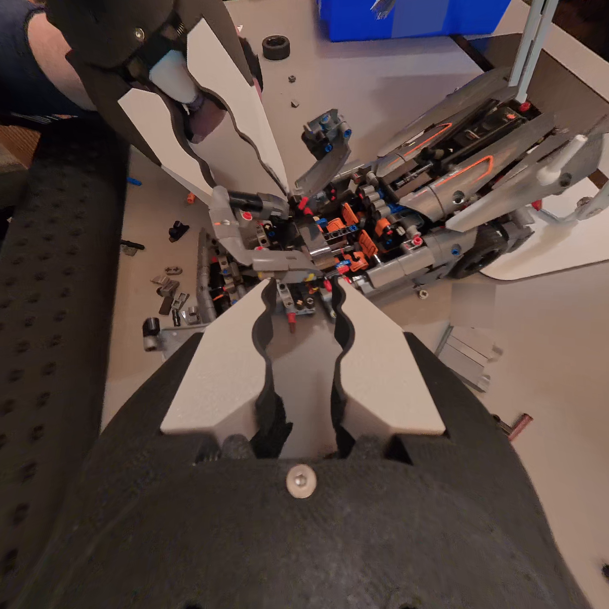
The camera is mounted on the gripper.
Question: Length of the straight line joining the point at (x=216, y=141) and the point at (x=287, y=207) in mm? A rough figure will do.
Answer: 207

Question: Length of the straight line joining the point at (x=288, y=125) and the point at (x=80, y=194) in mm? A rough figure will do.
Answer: 250

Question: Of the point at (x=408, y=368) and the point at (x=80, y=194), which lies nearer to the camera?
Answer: point at (x=408, y=368)

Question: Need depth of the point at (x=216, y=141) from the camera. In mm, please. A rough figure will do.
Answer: 321

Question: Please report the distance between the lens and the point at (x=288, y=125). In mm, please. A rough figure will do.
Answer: 331

